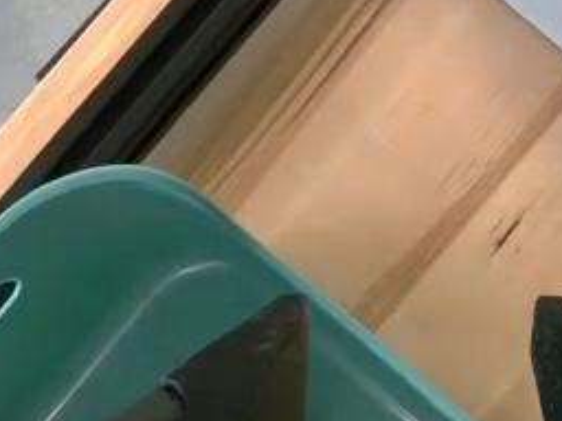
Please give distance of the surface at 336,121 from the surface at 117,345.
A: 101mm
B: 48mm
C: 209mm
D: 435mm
A: 101mm
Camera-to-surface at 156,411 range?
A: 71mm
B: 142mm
A: 71mm
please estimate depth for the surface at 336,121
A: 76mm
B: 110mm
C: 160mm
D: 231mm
D: 231mm
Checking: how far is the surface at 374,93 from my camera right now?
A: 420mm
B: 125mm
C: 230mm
C: 230mm
